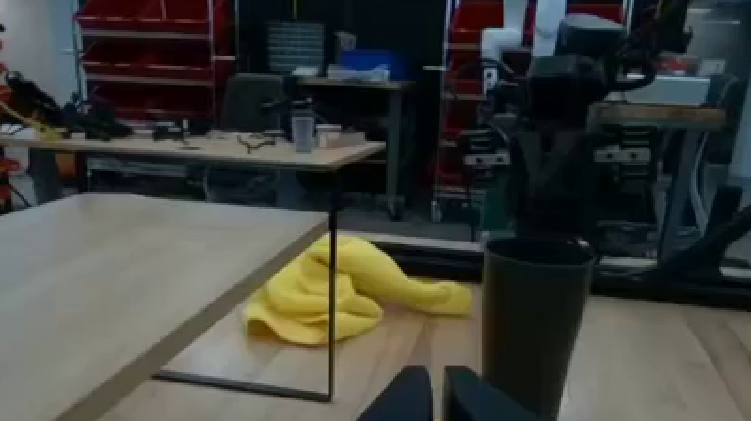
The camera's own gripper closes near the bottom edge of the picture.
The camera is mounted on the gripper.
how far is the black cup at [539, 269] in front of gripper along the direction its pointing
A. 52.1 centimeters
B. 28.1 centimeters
B
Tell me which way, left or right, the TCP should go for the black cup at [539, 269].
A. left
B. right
B
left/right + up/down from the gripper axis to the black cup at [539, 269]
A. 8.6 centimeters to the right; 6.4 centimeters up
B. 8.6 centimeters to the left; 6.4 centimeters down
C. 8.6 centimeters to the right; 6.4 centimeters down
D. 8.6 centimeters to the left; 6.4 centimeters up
C
